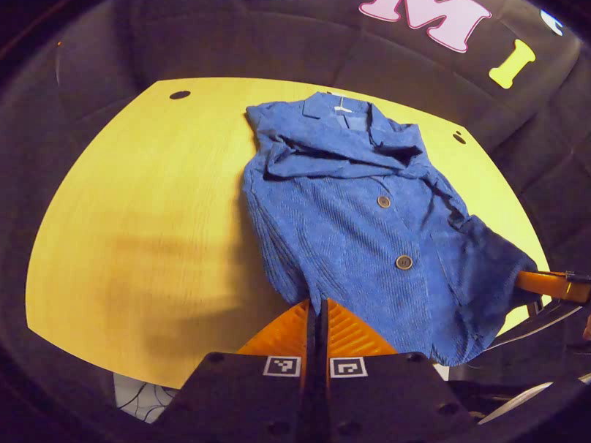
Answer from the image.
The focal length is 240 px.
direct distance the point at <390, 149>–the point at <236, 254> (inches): 12.0
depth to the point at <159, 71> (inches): 19.7
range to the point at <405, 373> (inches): 2.4
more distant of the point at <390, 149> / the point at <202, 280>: point at <390, 149>
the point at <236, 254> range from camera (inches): 10.3
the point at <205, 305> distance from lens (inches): 8.7
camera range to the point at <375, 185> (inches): 13.3
